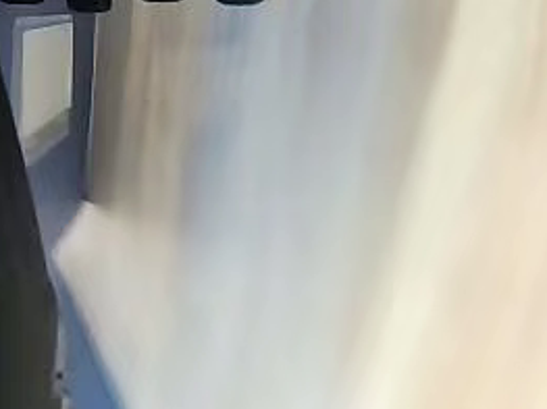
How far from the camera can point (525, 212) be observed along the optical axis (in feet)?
0.69

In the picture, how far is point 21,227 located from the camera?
68mm

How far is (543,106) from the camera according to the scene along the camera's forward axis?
0.20 metres

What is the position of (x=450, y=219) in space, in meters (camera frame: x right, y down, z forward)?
(0.054, 0.003, 0.218)

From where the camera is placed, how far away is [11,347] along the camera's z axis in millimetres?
66

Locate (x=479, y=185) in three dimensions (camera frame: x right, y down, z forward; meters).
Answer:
(0.061, -0.007, 0.211)

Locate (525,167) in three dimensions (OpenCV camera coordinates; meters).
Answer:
(0.071, -0.012, 0.205)

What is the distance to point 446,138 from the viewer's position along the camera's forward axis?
20.9cm

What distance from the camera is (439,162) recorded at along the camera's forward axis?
212mm

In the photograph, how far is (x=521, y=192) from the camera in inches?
8.18

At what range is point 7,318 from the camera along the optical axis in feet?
0.21

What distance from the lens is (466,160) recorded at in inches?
8.26
